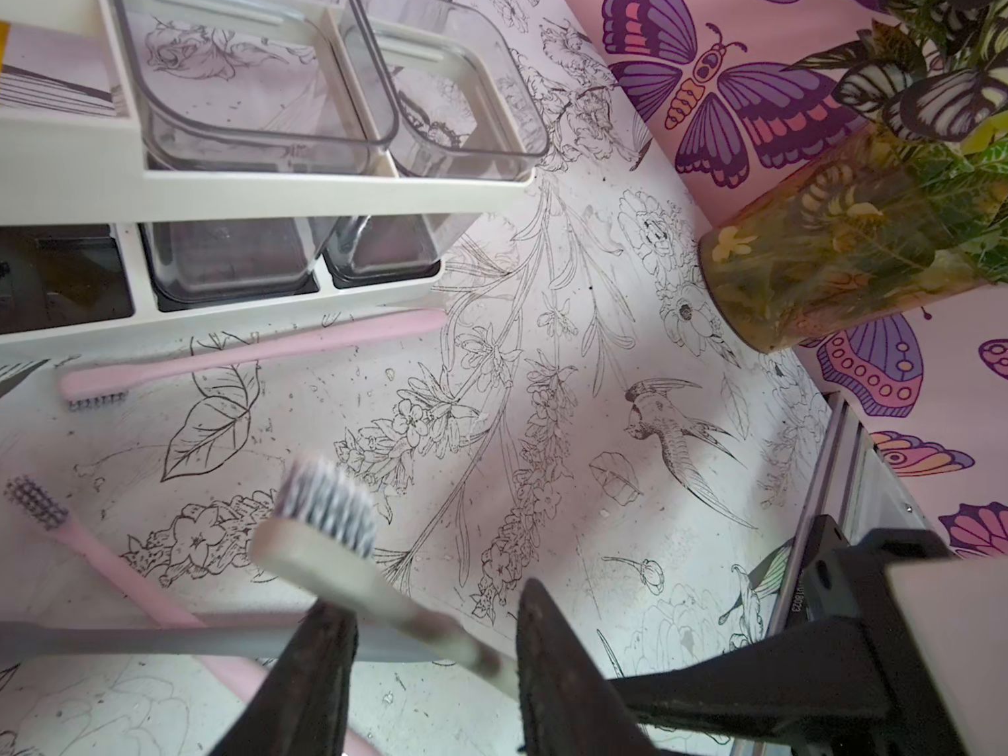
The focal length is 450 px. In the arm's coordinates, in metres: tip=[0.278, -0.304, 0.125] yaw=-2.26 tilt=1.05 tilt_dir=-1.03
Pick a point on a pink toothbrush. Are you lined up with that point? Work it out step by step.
Pink toothbrush: at (237, 671)
Where the gripper would land if it went straight down: (303, 603)
Offset right in the image ≈ -0.022 m
Offset up in the image ≈ -0.021 m
Image right, in the arm's axes = (cos(yaw), sin(yaw)) = (cos(-2.26), sin(-2.26)) = (-0.636, -0.772)
Image up, in the arm's axes = (-sin(yaw), cos(yaw)) = (0.772, -0.636)
Move = offset right × image right + offset up × image up = -0.022 × (-0.636, -0.772) + (-0.021) × (0.772, -0.636) = (-0.002, 0.030) m
Goal = tip + move = (0.278, -0.304) + (-0.002, 0.030) = (0.276, -0.274) m
Length of the move = √((-0.002)² + 0.030²) = 0.030 m
Lined up (within 0.02 m)? 0.030 ≥ 0.02, so no
